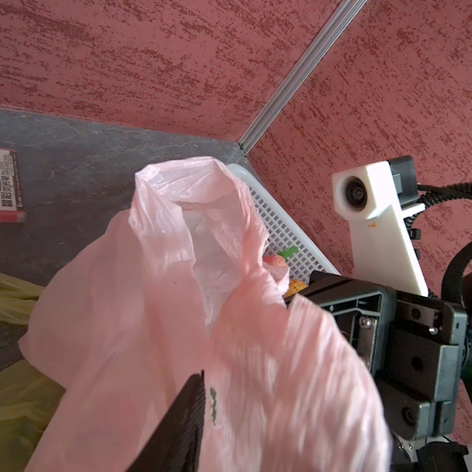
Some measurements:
### Does the white basket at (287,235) lie left or right of the jaws?
right

### how far in front of the tool tip is the white basket, along the approach
Use m. Round it. Digits only.
0.40

